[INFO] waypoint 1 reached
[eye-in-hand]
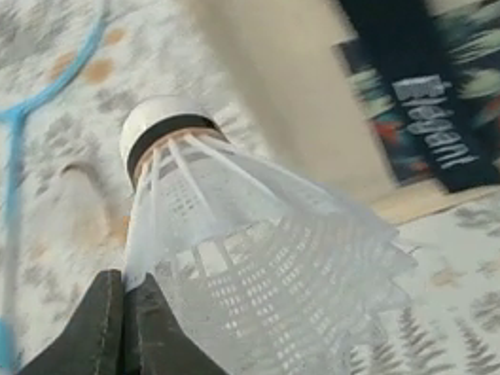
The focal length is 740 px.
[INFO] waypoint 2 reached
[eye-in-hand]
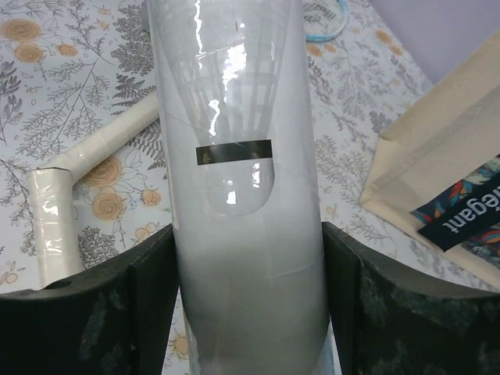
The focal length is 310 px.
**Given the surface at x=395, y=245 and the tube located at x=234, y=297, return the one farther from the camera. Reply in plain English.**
Out of the surface at x=395, y=245 and the tube located at x=234, y=297, the one further from the camera is the surface at x=395, y=245.

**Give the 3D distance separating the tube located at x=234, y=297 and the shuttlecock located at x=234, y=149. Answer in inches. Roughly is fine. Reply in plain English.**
In the real scene, the tube located at x=234, y=297 and the shuttlecock located at x=234, y=149 are separated by 2 inches, point to point.

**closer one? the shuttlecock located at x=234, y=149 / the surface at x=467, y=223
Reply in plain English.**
Measured from the camera, the closer of the shuttlecock located at x=234, y=149 and the surface at x=467, y=223 is the shuttlecock located at x=234, y=149.

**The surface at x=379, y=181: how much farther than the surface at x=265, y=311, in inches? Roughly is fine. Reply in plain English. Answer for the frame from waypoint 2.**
The camera's distance to the surface at x=379, y=181 is greater than its distance to the surface at x=265, y=311 by 10 inches.

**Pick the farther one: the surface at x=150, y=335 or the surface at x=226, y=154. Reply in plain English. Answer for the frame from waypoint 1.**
Depth comparison of the surface at x=150, y=335 and the surface at x=226, y=154: the farther is the surface at x=226, y=154.

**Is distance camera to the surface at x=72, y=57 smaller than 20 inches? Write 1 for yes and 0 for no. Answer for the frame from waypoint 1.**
0

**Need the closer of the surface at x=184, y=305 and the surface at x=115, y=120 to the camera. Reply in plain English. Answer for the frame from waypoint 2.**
In the comparison between the surface at x=184, y=305 and the surface at x=115, y=120, the closer to the camera is the surface at x=184, y=305.

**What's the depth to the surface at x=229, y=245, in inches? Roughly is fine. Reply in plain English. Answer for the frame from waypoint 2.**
From where the picture was taken, the surface at x=229, y=245 is about 4 inches away.

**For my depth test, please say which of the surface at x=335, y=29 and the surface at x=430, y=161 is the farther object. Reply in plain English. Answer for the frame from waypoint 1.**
As for the surface at x=335, y=29 and the surface at x=430, y=161, the farther away is the surface at x=430, y=161.

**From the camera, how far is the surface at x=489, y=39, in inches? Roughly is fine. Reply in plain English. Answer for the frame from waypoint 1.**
The depth of the surface at x=489, y=39 is 14 inches.

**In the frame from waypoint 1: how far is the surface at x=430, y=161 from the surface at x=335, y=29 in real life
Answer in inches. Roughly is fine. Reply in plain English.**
A straight line from the surface at x=335, y=29 to the surface at x=430, y=161 would be 5 inches long.

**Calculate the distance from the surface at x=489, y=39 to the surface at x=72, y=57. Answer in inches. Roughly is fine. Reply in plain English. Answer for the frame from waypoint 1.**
The distance separating the surface at x=489, y=39 and the surface at x=72, y=57 is roughly 17 inches.

